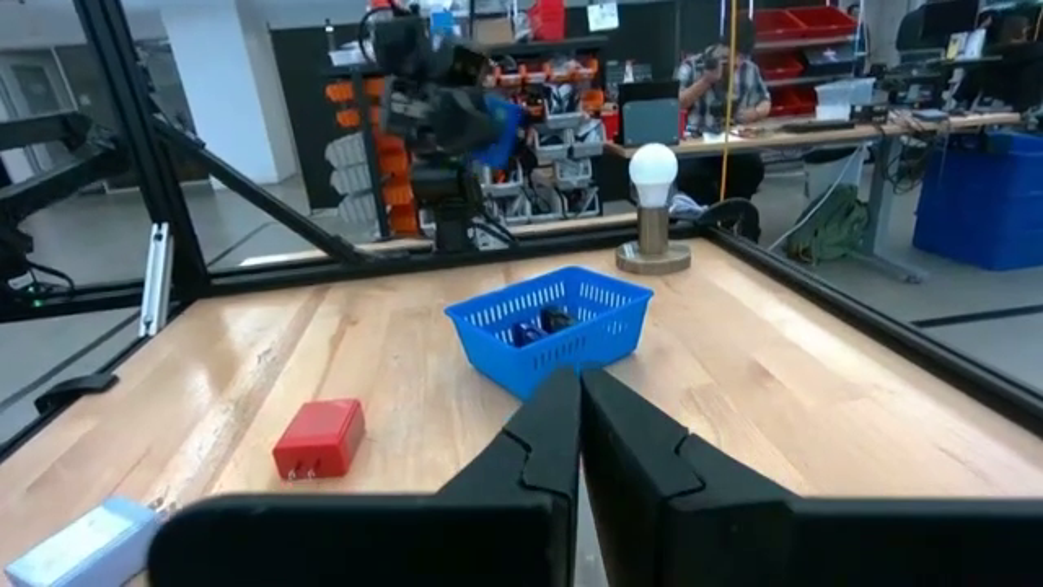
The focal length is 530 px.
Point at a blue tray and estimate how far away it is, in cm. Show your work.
Position in the image: (598, 341)
Endpoints: (467, 359), (652, 294)
Size in the image = sqrt((652 - 467)**2 + (359 - 294)**2) = 196 px
Real size ~ 16.8 cm
Distance from the camera = focal length * real size / size in the image = 530 * 16.8 / 196 = 45.4 cm
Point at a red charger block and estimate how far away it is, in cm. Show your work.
Position in the image: (316, 447)
Endpoints: (278, 442), (363, 436)
Size in the image = sqrt((363 - 278)**2 + (442 - 436)**2) = 85 px
Real size ~ 5.6 cm
Distance from the camera = focal length * real size / size in the image = 530 * 5.6 / 85 = 34.9 cm
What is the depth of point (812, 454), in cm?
33.3
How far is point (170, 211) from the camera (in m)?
0.66
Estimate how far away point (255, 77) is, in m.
4.22
